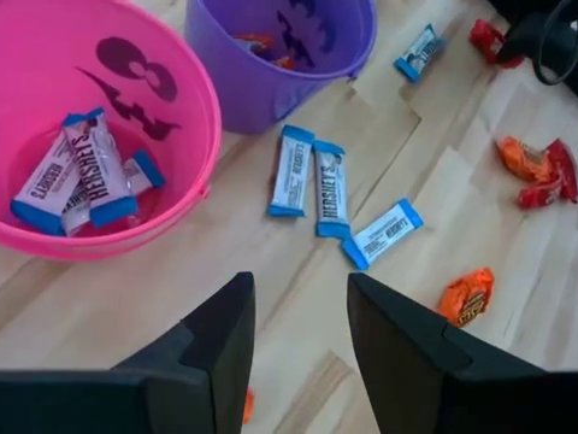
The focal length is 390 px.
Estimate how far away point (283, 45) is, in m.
0.378
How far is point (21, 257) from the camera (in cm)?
26.9
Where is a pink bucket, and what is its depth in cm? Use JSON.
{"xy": [18, 62], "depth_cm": 23.1}
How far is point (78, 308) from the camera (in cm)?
27.4
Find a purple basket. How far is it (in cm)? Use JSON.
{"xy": [320, 30], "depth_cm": 34.4}
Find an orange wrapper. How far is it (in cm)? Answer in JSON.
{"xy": [465, 299], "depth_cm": 37.4}
